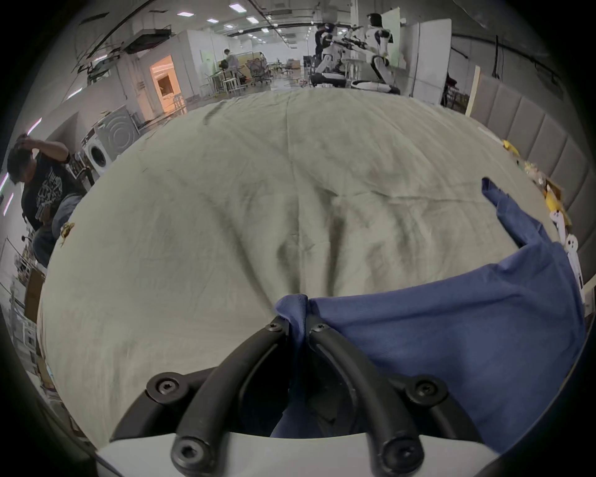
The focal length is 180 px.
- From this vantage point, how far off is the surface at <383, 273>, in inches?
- Estimated at 4.5 in.
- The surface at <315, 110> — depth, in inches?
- The camera is 12.7 in from the surface at <315, 110>.
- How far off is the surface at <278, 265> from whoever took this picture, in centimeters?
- It's 12.2 cm away.
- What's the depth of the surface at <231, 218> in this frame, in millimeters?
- 150 mm, roughly.
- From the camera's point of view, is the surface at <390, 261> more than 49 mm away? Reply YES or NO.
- YES
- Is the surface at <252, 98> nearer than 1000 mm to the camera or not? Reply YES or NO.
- YES
